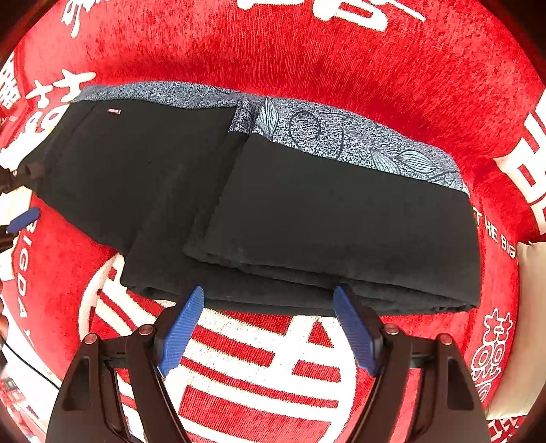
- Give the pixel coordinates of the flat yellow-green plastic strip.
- The camera can't see the flat yellow-green plastic strip from here.
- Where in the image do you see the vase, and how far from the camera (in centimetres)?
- I'd need a view that shows the vase, and this one doesn't.
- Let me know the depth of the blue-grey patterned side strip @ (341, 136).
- Somewhere near 14.5 cm.
